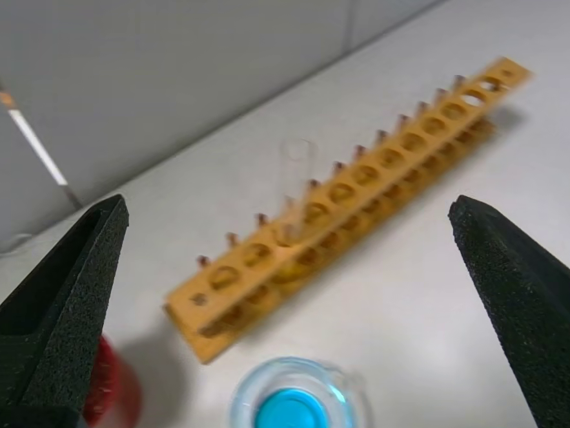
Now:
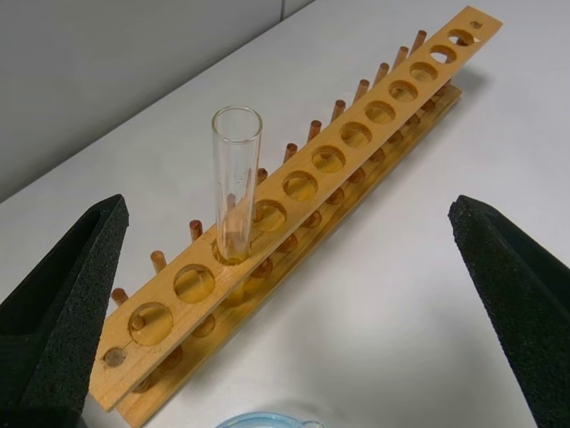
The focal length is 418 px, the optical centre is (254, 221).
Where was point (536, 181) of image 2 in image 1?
[555, 209]
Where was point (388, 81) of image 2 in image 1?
[422, 117]
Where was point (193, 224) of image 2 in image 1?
[257, 215]
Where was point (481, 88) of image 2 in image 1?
[518, 124]
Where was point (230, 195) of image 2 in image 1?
[288, 197]
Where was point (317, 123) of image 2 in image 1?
[360, 147]
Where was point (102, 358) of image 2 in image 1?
[190, 299]
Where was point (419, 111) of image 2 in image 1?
[454, 142]
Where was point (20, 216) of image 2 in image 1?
[127, 202]
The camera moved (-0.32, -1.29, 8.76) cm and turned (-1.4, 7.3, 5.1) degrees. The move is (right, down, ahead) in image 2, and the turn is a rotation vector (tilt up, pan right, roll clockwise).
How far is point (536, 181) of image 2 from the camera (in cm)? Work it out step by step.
Same point in image 1: (555, 209)
Lens distortion: small
With the camera's turn undone = (555, 209) rotated by (1.4, -7.3, -5.1) degrees = (479, 178)
Parallax in x = 479 − 536 = -57 px
Pixels from centre = 479 − 254 = 225 px
Depth = (focal length × move right − pixels from centre × move ahead) ÷ parallax = (418 × (-0.32) − 225 × 8.76) ÷ (-57) = (-133.76 − 1971) ÷ (-57) = -2104.76 ÷ (-57) = 36.9 cm
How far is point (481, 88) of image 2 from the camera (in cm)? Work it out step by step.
Same point in image 1: (518, 124)
Lens distortion: small
With the camera's turn undone = (518, 124) rotated by (1.4, -7.3, -5.1) degrees = (441, 101)
Parallax in x = 441 − 481 = -40 px
Pixels from centre = 441 − 254 = 187 px
Depth = (focal length × move right − pixels from centre × move ahead) ÷ parallax = (418 × (-0.32) − 187 × 8.76) ÷ (-40) = (-133.76 − 1638.12) ÷ (-40) = -1771.88 ÷ (-40) = 44.3 cm
